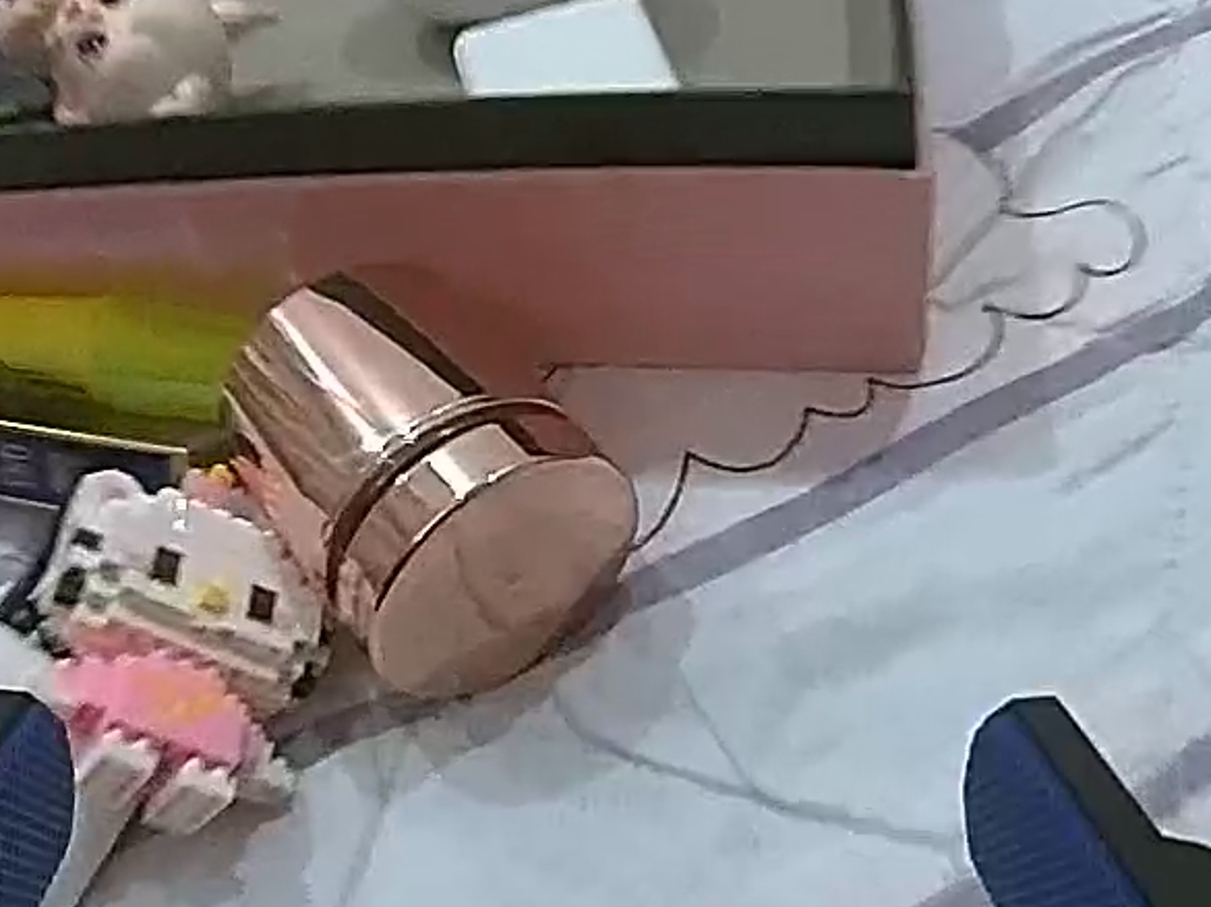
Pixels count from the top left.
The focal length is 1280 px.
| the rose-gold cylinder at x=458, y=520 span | 0.07 meters |
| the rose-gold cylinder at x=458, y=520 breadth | 0.04 meters |
